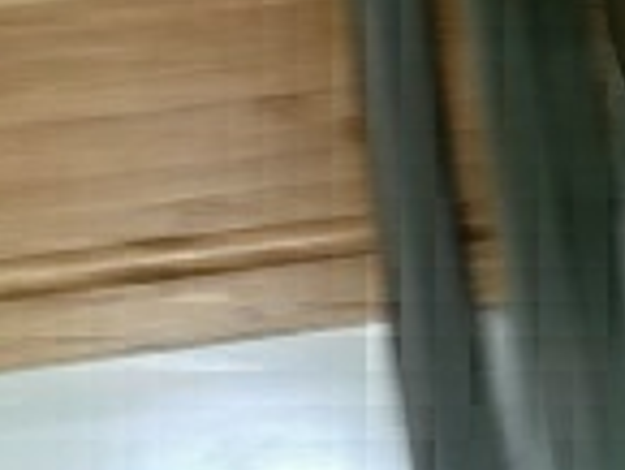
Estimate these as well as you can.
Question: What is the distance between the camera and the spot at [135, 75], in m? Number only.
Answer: 0.310

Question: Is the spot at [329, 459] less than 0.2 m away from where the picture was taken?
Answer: No

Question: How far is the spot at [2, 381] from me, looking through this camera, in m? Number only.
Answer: 0.319

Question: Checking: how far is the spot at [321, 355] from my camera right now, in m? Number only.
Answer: 0.313

